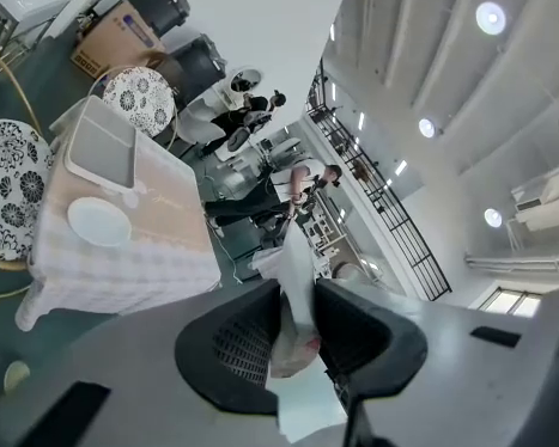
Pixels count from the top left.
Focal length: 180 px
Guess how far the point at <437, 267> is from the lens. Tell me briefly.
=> 485 cm from the camera.
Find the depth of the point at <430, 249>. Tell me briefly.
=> 517 cm or so.
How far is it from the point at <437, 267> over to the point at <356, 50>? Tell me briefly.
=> 860 cm or so.
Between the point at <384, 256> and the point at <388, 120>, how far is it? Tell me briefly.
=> Somewhere around 492 cm.
